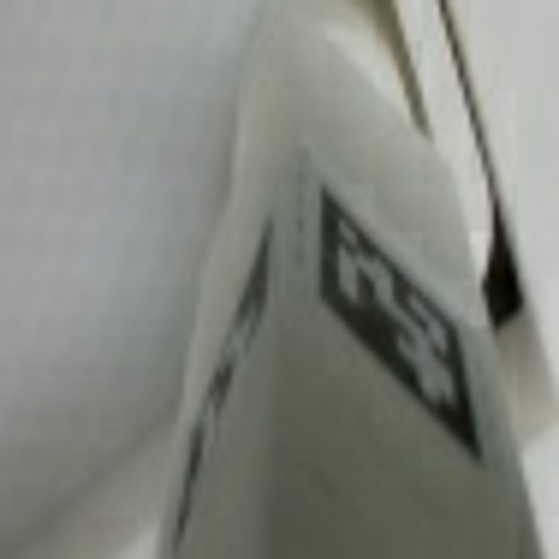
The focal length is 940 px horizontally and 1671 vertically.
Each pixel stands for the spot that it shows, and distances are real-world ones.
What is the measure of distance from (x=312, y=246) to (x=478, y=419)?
0.021 metres

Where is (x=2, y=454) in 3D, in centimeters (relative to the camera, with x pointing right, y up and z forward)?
(-6.1, -2.2, 20.8)

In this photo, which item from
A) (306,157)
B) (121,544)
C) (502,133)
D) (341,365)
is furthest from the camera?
(121,544)

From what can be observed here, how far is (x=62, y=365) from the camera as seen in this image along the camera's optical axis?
0.668 ft

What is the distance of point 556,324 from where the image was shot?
17.3cm

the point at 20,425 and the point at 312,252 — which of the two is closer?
the point at 312,252

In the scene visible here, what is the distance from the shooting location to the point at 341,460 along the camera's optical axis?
8.0 cm

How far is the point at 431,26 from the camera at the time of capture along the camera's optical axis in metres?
0.164

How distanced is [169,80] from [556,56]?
2.98 inches

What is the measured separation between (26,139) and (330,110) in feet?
0.268

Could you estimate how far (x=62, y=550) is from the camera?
0.200m

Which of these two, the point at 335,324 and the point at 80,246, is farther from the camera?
the point at 80,246

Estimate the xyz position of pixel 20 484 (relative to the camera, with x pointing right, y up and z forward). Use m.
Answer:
(-0.058, -0.026, 0.210)

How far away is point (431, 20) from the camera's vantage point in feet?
0.538

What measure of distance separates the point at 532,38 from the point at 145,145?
0.257ft

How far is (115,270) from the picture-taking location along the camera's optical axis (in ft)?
0.653

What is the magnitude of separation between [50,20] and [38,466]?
0.057 m

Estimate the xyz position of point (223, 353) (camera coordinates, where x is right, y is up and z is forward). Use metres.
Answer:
(-0.007, -0.005, 0.115)

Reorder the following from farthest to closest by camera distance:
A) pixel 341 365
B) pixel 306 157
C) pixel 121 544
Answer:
pixel 121 544 → pixel 306 157 → pixel 341 365

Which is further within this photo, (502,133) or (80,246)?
(80,246)

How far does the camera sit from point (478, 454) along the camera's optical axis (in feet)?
0.324

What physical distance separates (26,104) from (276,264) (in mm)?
109

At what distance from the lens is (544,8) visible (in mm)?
161
